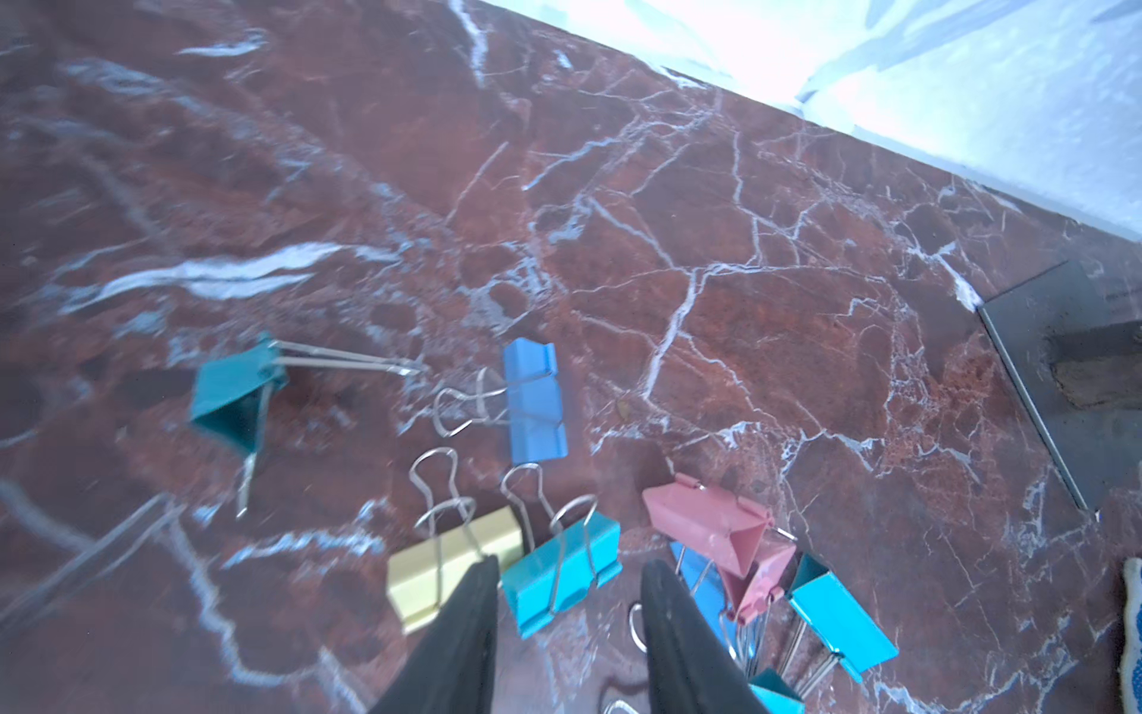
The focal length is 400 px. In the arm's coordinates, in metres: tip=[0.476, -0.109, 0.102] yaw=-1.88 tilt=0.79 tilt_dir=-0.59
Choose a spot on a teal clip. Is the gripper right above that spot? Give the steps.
Teal clip: pixel (559, 572)
Spot straight below the gripper: (521, 540)
Offset right in the picture ≈ 0.015 m
Offset up in the picture ≈ -0.011 m
Picture right, in the arm's axes = (cos(yaw), sin(yaw)) = (cos(-1.88), sin(-1.88)) = (-0.304, -0.953)
Picture up, in the arm's axes = (-sin(yaw), cos(yaw)) = (0.953, -0.304)
Move = offset right · picture right + offset up · picture up = 0.015 · (-0.304, -0.953) + (-0.011) · (0.953, -0.304) = (-0.015, -0.011) m
Target = tip + move = (0.476, -0.109) + (-0.015, -0.011) = (0.461, -0.120) m
Distance to move = √((-0.015)² + (-0.011)²) = 0.019 m
Lined up (within 0.02 m)? 0.019 < 0.02, so yes
